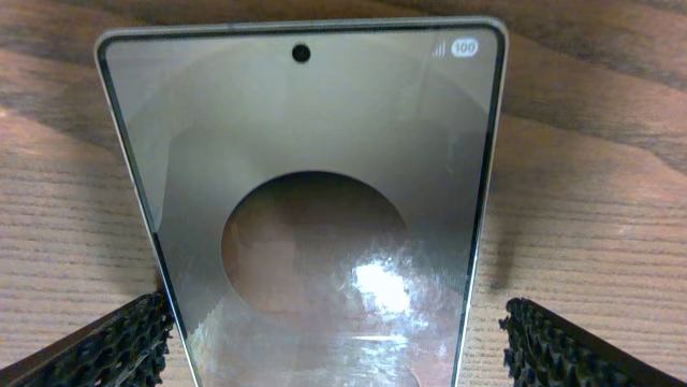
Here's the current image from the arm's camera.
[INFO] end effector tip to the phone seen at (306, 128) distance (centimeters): 5.2
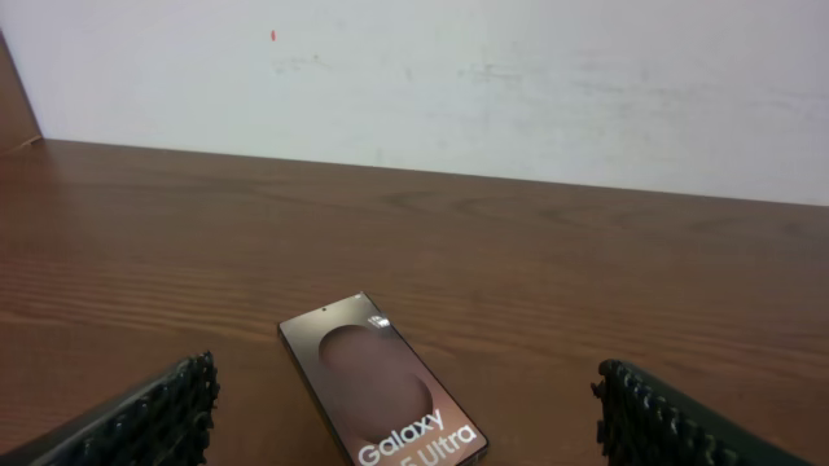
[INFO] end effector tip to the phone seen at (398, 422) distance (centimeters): 18.4
